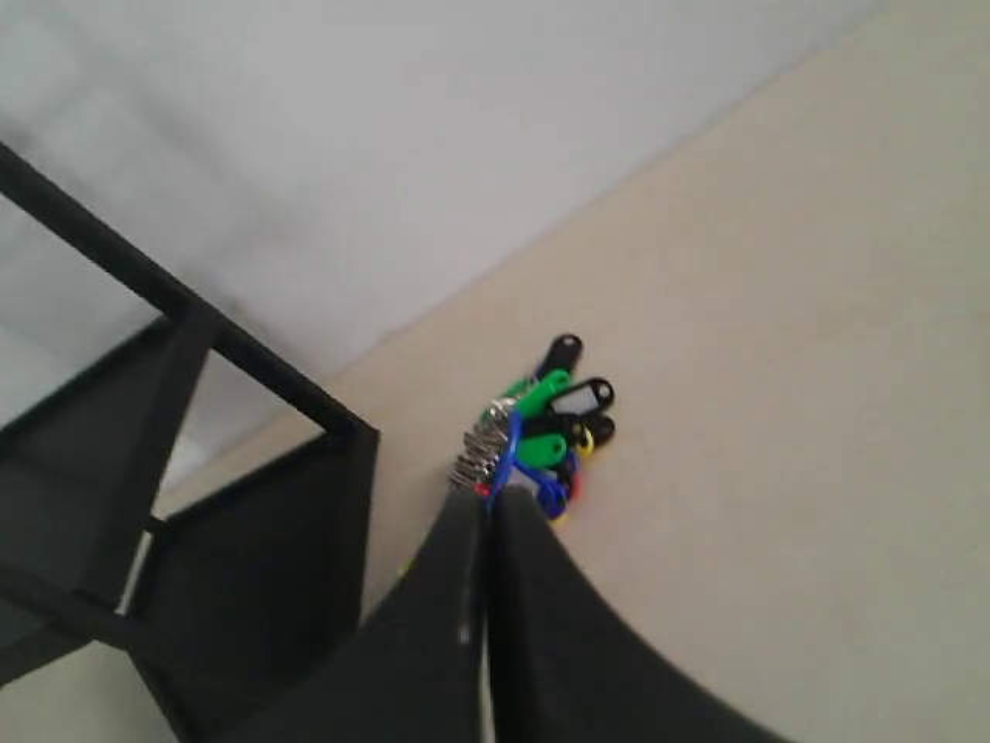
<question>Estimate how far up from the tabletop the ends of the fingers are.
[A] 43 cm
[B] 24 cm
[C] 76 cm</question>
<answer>[B]</answer>
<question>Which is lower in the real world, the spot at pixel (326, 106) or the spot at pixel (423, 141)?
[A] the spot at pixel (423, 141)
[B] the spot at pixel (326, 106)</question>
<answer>[A]</answer>
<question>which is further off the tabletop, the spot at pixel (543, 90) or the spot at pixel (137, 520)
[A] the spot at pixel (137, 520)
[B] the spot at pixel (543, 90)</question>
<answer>[A]</answer>
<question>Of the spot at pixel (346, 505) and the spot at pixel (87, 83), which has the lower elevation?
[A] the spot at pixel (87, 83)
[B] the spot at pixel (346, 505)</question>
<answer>[B]</answer>
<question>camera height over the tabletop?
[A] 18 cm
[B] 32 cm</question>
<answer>[B]</answer>
